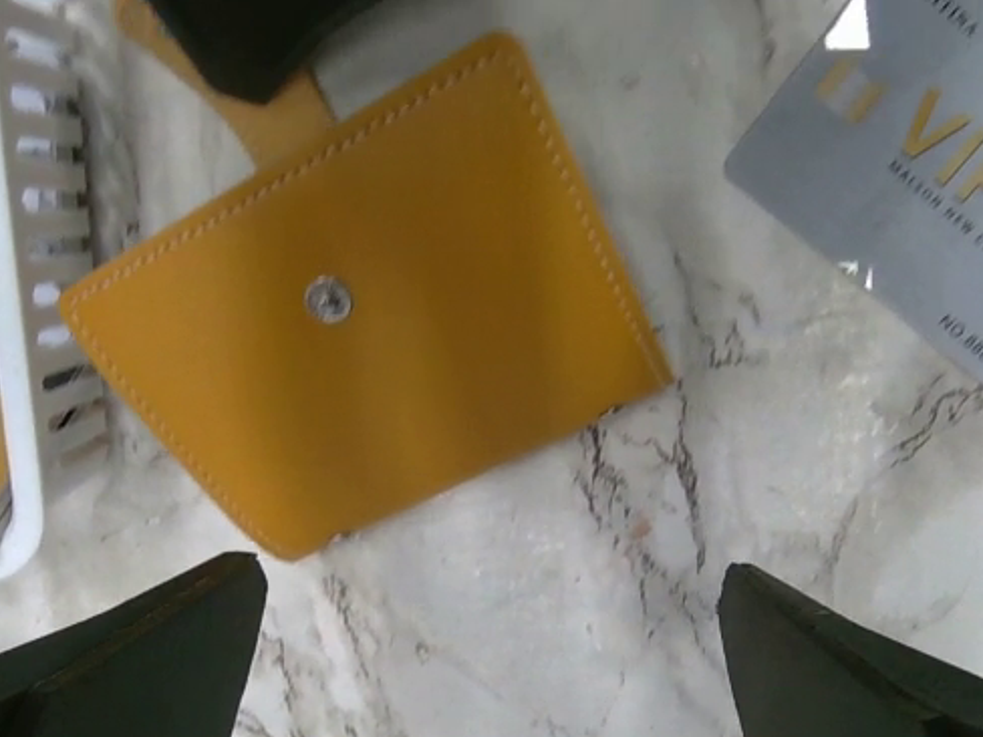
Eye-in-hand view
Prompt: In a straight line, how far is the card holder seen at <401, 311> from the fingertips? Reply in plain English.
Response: 5.9 centimetres, roughly.

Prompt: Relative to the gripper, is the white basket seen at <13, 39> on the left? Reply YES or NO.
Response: YES

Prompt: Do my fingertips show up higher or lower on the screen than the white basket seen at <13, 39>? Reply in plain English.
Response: In the photo, the fingertips appear lower than the white basket seen at <13, 39>.

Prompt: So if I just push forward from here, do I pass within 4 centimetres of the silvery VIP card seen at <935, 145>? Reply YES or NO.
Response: NO

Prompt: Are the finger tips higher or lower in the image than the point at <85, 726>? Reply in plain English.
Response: The finger tips are higher in the image.

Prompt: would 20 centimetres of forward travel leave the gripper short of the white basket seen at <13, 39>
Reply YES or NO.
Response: NO

